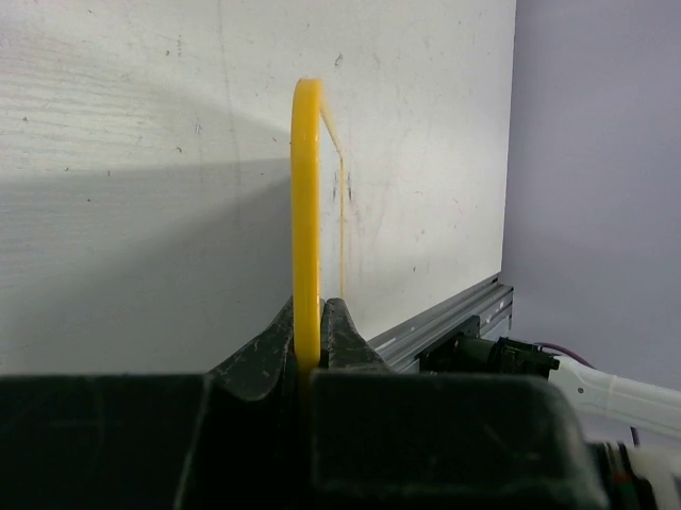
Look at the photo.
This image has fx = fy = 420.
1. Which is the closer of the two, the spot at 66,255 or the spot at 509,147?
the spot at 66,255
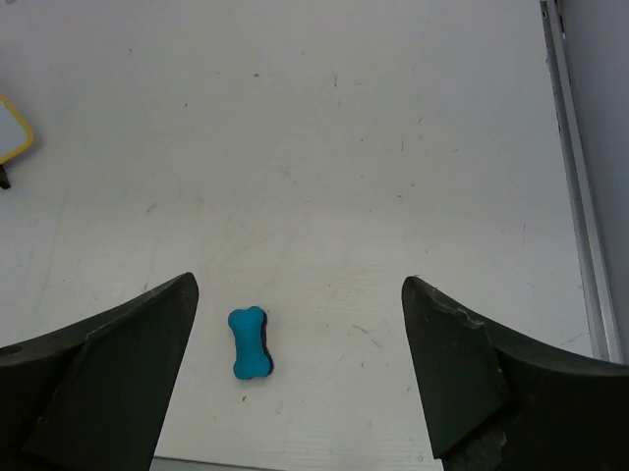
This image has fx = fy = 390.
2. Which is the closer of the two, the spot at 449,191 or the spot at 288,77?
the spot at 449,191
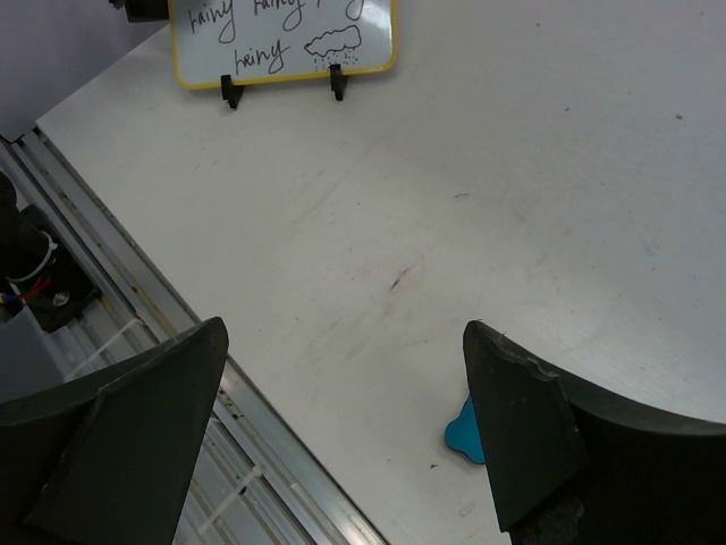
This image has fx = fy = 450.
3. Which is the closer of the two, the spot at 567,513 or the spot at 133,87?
the spot at 567,513
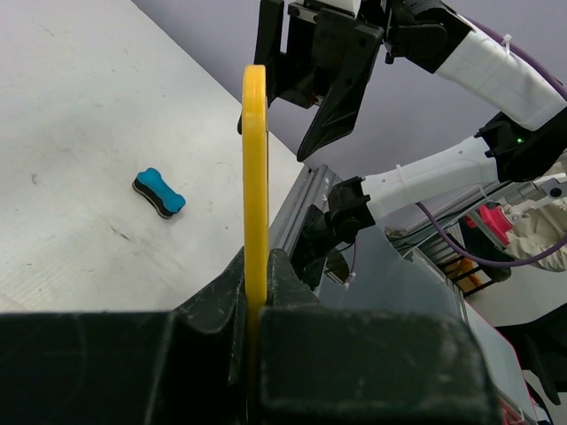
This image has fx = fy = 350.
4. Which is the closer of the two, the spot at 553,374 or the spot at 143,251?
the spot at 143,251
